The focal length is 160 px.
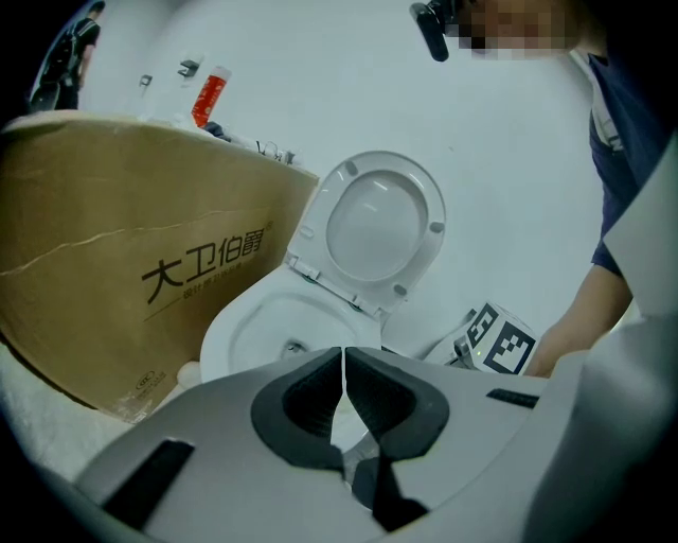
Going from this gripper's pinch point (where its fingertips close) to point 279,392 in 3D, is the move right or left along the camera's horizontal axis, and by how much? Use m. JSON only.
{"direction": "left", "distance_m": 0.032}

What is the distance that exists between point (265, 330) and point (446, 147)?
0.89 meters

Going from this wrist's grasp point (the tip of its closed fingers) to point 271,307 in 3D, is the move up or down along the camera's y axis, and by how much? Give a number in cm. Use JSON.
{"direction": "down", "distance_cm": 4.4}

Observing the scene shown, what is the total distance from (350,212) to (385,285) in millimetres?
222

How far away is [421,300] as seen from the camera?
718 mm

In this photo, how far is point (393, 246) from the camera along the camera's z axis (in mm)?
414

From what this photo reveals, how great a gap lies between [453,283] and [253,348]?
0.82 meters

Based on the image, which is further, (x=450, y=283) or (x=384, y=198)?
(x=450, y=283)

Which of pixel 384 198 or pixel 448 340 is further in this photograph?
pixel 448 340

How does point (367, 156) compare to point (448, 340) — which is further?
point (448, 340)

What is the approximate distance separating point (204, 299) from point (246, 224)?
0.713 ft

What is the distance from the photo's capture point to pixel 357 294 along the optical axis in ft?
1.53

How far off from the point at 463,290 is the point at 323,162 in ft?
2.81

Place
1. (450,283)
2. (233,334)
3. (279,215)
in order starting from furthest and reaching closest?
(450,283)
(279,215)
(233,334)

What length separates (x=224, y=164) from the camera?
0.19 m

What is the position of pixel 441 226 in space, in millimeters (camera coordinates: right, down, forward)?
(263, -118, 373)

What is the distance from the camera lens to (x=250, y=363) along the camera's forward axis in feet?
0.97

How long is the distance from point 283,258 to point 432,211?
63.3cm

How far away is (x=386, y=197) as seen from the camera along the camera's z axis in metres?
0.39

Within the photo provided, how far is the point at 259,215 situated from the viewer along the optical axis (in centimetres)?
38.4

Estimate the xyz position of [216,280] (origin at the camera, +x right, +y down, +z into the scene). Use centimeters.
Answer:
(-31.6, 2.4, 34.5)

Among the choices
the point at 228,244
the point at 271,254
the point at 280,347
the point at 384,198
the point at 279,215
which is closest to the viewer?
the point at 228,244

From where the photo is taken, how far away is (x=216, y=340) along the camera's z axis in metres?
0.20

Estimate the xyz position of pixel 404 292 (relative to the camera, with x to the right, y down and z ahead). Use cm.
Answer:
(17.7, 5.9, 43.0)

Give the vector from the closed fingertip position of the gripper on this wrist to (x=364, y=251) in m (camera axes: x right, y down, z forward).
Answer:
(0.057, -0.106, 0.321)

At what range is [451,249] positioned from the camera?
612mm

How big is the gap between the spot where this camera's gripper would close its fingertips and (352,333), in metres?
0.36
